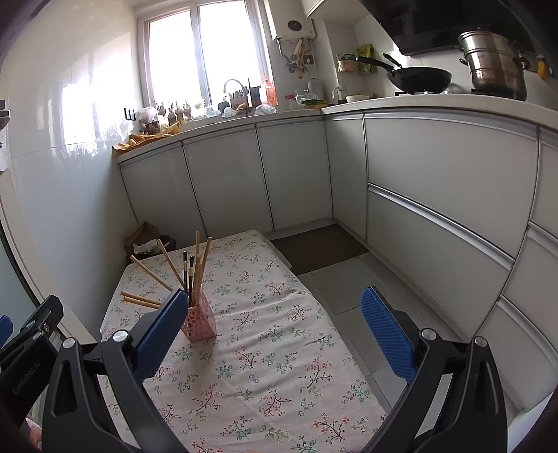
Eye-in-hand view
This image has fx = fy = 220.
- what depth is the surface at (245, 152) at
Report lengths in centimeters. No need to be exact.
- 107 centimetres
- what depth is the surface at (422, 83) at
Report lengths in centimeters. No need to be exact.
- 56 centimetres
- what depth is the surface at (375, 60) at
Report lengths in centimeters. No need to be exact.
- 56 centimetres
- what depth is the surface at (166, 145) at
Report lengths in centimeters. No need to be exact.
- 95 centimetres
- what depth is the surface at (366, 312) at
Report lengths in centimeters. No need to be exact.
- 10 centimetres
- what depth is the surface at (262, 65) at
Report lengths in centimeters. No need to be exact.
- 137 centimetres
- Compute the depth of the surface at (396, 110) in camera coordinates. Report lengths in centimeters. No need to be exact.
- 56 centimetres
